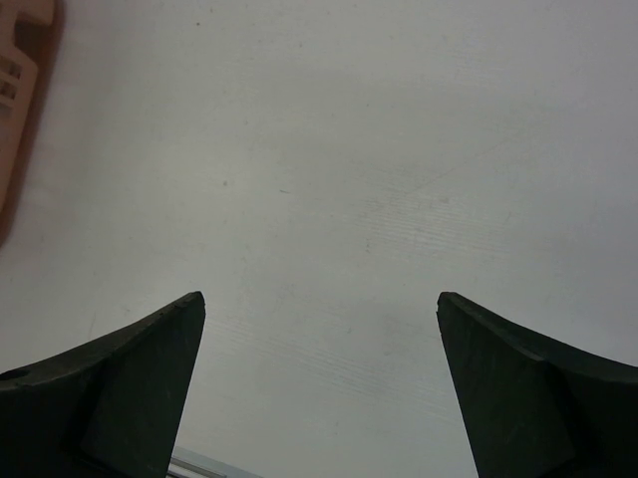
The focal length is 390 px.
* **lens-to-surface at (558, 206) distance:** 33.5 centimetres
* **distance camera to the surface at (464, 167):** 35.1 centimetres
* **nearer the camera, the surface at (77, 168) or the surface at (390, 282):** the surface at (390, 282)
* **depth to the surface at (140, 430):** 9.7 centimetres
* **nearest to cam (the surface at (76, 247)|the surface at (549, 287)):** the surface at (549, 287)
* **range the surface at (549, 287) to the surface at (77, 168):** 48.2 centimetres
